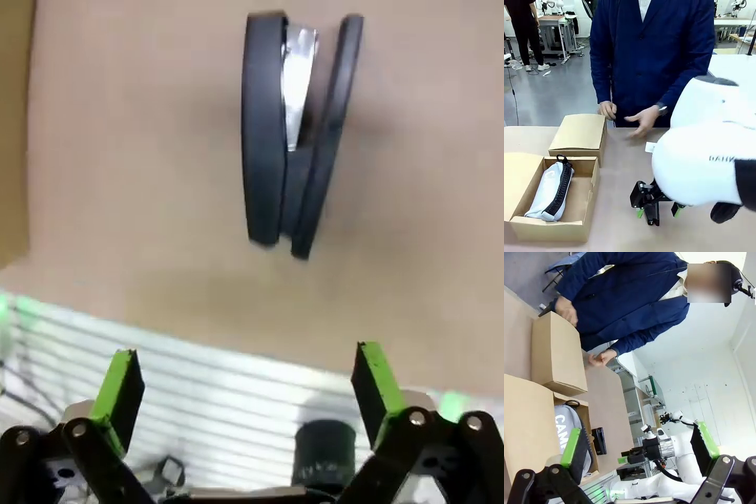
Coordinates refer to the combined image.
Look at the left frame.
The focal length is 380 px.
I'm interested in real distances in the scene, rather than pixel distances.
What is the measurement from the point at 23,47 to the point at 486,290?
32.8 cm

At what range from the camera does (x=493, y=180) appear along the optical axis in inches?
7.30

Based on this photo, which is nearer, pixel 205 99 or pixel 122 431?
pixel 122 431

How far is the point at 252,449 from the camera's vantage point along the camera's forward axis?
1.577 ft

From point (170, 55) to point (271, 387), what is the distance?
374mm

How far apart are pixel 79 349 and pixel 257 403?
0.800ft

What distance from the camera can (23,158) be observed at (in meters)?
0.221

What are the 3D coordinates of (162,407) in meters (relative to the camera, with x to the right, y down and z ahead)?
(-0.119, 0.211, 0.477)

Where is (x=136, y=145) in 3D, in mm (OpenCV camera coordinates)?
(-66, -63, 211)

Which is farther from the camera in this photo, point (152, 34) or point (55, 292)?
point (55, 292)

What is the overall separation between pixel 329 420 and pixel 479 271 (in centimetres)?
30.8

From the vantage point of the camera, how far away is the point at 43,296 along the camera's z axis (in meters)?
0.265

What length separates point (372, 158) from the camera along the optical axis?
0.194 meters

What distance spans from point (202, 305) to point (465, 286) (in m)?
0.168

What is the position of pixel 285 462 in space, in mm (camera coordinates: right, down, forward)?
(50, 294, 480)

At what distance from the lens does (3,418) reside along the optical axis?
55.9cm

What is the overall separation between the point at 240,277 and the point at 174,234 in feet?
0.157

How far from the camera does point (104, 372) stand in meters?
0.471

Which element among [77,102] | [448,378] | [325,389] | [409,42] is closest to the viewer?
[409,42]

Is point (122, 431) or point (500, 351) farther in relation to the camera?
point (500, 351)

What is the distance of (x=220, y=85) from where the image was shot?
7.56 inches

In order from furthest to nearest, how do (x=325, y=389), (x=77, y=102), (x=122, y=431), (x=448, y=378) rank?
(x=325, y=389) > (x=448, y=378) > (x=77, y=102) > (x=122, y=431)

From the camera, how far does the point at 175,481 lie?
49.9 centimetres
